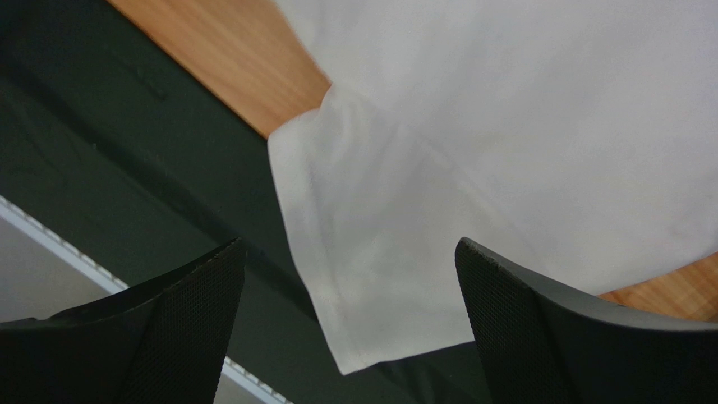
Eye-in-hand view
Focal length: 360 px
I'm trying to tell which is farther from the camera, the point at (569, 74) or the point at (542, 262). The point at (542, 262).
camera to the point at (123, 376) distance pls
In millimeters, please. 70mm.
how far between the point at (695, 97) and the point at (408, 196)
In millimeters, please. 155mm.
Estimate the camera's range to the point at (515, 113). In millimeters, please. 188mm.
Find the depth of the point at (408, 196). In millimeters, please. 200mm.
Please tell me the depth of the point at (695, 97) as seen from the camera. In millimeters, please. 185mm.
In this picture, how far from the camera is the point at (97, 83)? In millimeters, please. 183mm.
